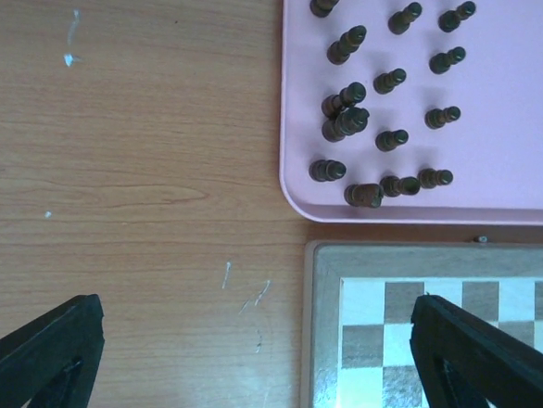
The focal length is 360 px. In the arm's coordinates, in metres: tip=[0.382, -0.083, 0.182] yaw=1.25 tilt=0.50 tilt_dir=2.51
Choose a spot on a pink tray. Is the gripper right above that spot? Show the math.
Pink tray: at (498, 150)
Going straight down, the gripper lands at: (219, 244)
Offset right in the picture ≈ 0.226 m
Offset up in the picture ≈ 0.071 m
Picture right, in the arm's axes = (cos(yaw), sin(yaw)) = (cos(1.25), sin(1.25)) = (0.315, 0.949)
Picture up, in the arm's axes = (-sin(yaw), cos(yaw)) = (-0.949, 0.315)
Move = offset right · picture right + offset up · picture up = 0.226 · (0.315, 0.949) + 0.071 · (-0.949, 0.315) = (0.004, 0.237) m
Target = tip + move = (0.382, -0.083) + (0.004, 0.237) = (0.386, 0.154) m
Distance to move = √(0.004² + 0.237²) = 0.237 m
Lined up (within 0.02 m)? 0.237 ≥ 0.02, so no
